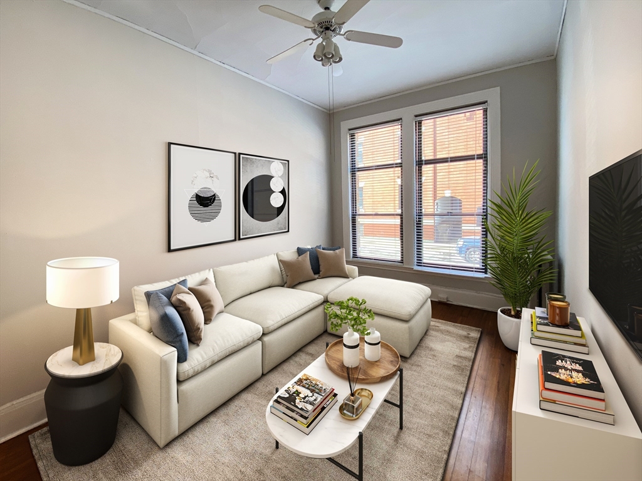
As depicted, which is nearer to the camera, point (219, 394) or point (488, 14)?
point (219, 394)

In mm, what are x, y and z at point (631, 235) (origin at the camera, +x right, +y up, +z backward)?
(1130, 17, -1065)

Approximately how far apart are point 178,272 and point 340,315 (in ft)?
6.22

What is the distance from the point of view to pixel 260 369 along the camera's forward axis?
2.35 m

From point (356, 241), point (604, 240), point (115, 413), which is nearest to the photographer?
point (604, 240)

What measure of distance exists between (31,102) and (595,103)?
3.48 meters

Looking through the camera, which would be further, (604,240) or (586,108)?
(586,108)

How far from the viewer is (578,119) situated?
208 centimetres

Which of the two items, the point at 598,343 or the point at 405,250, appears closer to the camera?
the point at 598,343

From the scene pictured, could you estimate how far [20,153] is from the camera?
191 cm

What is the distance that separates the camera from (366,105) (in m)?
4.50

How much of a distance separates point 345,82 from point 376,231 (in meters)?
2.15

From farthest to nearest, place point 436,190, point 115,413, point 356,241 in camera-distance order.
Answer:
point 356,241 > point 436,190 > point 115,413

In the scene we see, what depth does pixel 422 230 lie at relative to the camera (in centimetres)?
417

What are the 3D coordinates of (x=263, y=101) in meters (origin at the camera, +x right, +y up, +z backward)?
(-0.72, 1.75, -3.68)

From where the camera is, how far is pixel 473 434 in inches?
70.7

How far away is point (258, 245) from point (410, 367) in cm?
223

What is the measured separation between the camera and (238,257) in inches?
136

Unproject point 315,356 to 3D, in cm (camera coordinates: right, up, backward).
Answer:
(-6, -107, -271)

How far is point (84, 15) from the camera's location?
218 cm

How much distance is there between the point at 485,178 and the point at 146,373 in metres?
3.98

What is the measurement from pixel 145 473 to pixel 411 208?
3825 millimetres

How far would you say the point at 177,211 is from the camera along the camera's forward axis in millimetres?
2799
